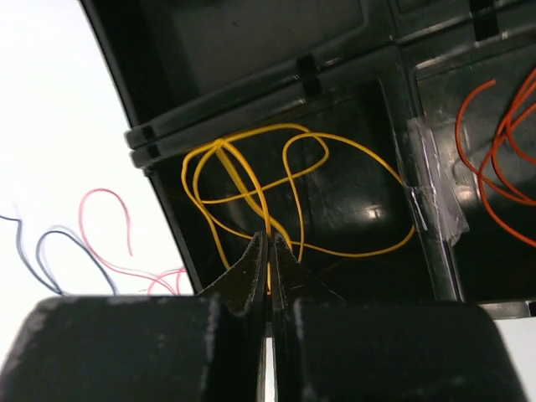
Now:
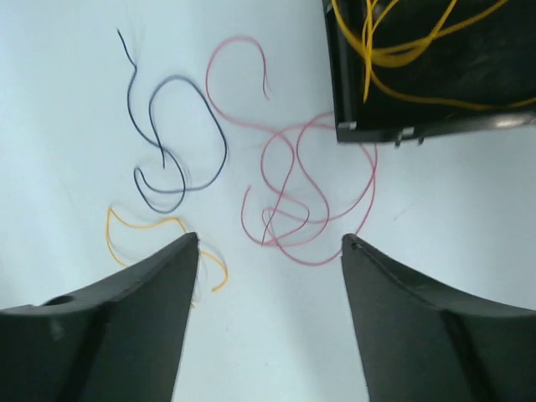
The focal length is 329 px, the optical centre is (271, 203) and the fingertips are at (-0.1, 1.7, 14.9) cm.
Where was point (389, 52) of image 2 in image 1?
[219, 202]
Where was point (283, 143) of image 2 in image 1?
[164, 287]
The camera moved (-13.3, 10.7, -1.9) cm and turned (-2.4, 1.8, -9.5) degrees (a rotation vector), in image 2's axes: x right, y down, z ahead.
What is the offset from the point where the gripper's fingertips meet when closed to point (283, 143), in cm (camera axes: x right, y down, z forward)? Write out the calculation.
Match in image 1: (164, 287)
Lens distortion: small
Corrected for the turn = (164, 287) rotated by (2.4, -1.8, 9.5) degrees = (142, 254)
Parallax in x = 142 - 283 = -141 px
Pixels from centre = 142 - 271 = -129 px
Depth = (focal length · move right - pixels from centre · move ahead) / parallax = (329 · (-13.3) - (-129) · (-1.9)) / (-141) = (-4375.7 - 245.1) / (-141) = -4620.8 / (-141) = 32.8 cm
Right of the camera = (x - centre x) · depth / focal length = (283 - 271) · 32.8 / 329 = 1.2 cm
Down from the camera = (y - centre y) · depth / focal length = (143 - 203) · 32.8 / 329 = -6.0 cm
From the fingertips = (right, down, depth) - fingertips = (1.2, -6.0, 32.8) - (-0.1, 1.7, 14.9) = (1.3, -7.7, 17.9) cm
Between the fingers? no
